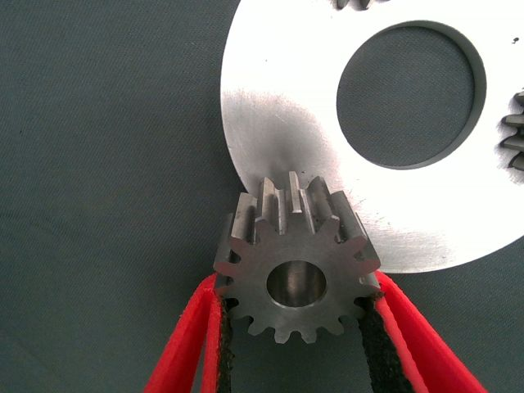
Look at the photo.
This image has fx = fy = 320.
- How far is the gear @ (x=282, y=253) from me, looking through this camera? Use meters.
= 0.075
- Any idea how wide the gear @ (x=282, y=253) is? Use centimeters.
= 3.8
